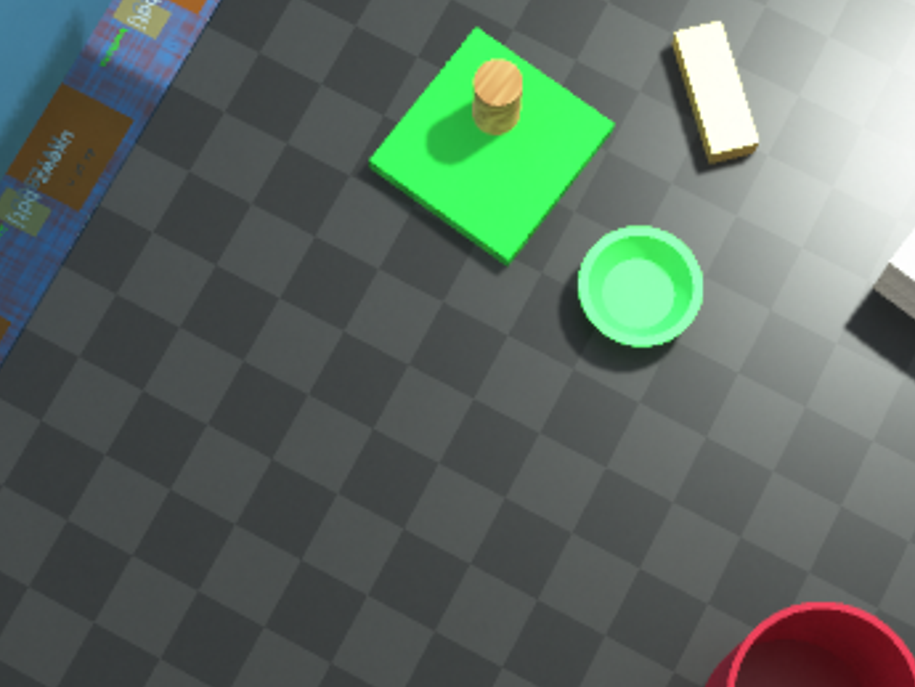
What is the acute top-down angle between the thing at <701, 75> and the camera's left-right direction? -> Around 75°
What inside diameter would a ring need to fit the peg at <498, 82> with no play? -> Around 23mm
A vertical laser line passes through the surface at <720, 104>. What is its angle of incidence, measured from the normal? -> Around 0°
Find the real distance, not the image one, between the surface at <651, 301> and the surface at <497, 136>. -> Around 110mm
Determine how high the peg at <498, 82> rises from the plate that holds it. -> Around 42mm
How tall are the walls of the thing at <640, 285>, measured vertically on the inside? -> Around 14mm
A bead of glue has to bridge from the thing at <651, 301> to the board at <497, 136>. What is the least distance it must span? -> Around 30mm
